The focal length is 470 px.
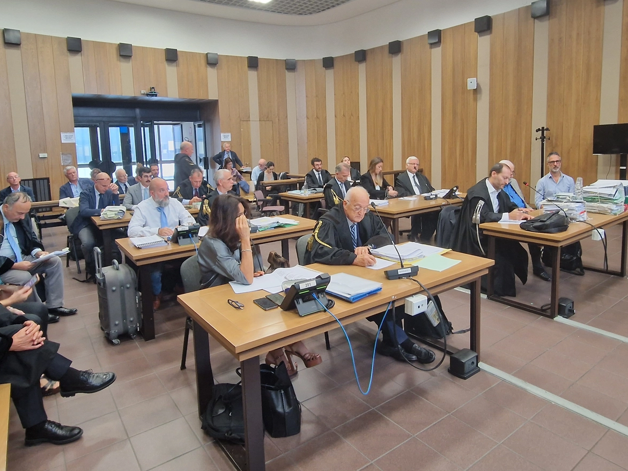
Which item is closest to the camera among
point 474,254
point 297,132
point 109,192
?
point 474,254

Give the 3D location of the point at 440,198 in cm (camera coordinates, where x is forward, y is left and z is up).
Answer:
(593, -160, 47)

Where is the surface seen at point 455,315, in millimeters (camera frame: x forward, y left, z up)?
(3771, -1130, -639)

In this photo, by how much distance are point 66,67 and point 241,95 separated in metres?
3.62

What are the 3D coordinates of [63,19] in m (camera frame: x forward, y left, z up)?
(8.42, 4.59, 3.96)

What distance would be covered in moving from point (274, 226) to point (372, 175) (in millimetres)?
3004

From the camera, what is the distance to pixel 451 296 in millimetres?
4235

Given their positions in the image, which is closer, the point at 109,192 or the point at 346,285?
the point at 346,285

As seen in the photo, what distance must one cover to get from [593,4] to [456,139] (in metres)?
2.98

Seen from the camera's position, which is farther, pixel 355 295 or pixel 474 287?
pixel 474 287

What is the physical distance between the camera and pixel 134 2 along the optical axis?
8963mm

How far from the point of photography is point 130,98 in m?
9.42

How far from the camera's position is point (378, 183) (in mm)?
6813

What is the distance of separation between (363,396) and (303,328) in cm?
93

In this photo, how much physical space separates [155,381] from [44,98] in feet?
24.8

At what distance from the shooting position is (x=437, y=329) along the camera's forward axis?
3208 mm

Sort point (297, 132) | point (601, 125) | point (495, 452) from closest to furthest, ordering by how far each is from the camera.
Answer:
point (495, 452) → point (601, 125) → point (297, 132)

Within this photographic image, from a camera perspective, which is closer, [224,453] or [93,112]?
[224,453]

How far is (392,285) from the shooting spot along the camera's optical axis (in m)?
2.39

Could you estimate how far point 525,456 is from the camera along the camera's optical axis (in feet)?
6.84

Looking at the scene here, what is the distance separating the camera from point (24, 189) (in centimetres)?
731

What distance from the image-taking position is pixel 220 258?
8.49 ft

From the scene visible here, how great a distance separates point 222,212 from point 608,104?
22.9 ft
